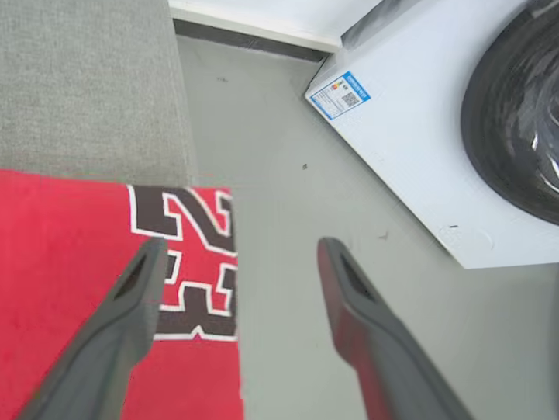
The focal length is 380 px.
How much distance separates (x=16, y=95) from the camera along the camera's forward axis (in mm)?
190

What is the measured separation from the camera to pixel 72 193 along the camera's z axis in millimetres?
170

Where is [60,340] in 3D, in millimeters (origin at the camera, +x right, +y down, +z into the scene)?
(-95, 57, 153)

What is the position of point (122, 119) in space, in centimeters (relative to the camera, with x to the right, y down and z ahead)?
(-9.8, -5.7, 22.9)

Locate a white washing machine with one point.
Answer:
[439,154]

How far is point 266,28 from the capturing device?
68.8 cm

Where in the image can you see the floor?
(285, 262)

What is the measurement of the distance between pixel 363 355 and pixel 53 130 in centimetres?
19.9

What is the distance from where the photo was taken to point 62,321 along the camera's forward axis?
15.6 cm

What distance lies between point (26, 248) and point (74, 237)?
20 millimetres

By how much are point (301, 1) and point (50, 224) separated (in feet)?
1.99

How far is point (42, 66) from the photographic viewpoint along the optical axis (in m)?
0.20

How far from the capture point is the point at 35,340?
0.15 m

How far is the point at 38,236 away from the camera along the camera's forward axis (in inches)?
6.29

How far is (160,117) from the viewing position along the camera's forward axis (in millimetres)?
249
